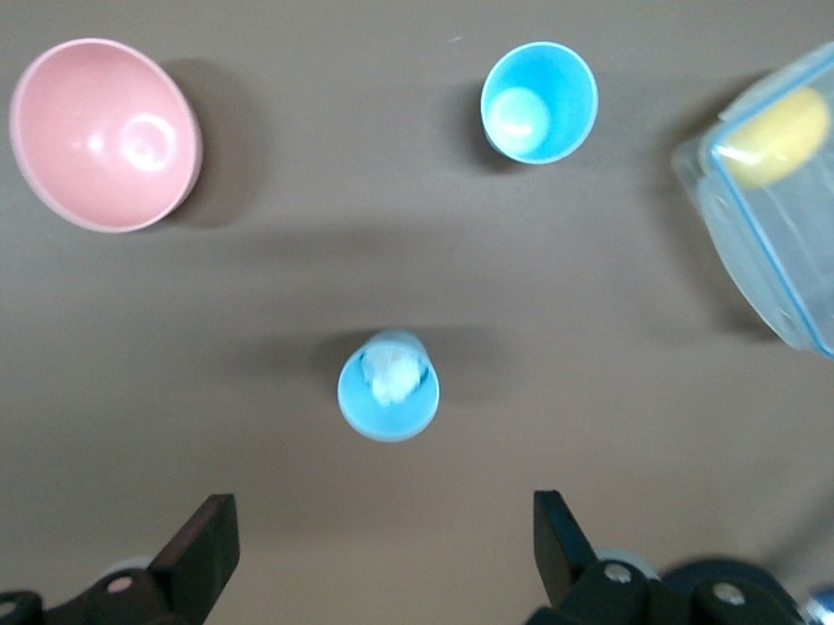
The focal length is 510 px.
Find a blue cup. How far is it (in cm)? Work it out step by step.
Pixel: (388, 387)
Edge pixels: (366, 344), (410, 436)
Size in pixels = √((410 - 366)² + (436 - 344)²) = 102 px
True size ≈ 8.5 cm
Distance = focal length · true size / size in pixels = 510 · 8.5 / 102 = 42.5 cm
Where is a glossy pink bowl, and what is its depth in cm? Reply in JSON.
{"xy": [106, 130], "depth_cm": 40.2}
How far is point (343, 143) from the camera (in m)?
0.42
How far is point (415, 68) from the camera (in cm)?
40.2
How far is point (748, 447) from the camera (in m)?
0.47
